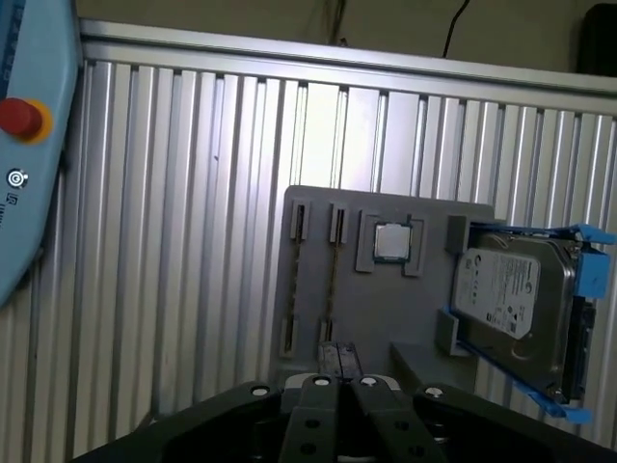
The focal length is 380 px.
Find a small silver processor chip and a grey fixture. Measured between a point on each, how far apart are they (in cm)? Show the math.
Small silver processor chip: pixel (390, 242), depth ≈ 35.5 cm
Grey fixture: pixel (424, 319), depth ≈ 37.2 cm
Gap across the image ≈ 8.4 cm
Depth gap = 37.2 - 35.5 = 1.7 cm
Distance = sqrt(gap across the image^2 + depth gap^2) = sqrt(8.4^2 + 1.7^2) = 8.6 cm
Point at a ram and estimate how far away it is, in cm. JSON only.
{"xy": [333, 280], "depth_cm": 36.3}
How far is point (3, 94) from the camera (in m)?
0.32
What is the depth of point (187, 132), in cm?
36.1
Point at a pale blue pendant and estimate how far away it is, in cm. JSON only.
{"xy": [29, 145], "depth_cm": 31.8}
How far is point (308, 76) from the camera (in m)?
0.36
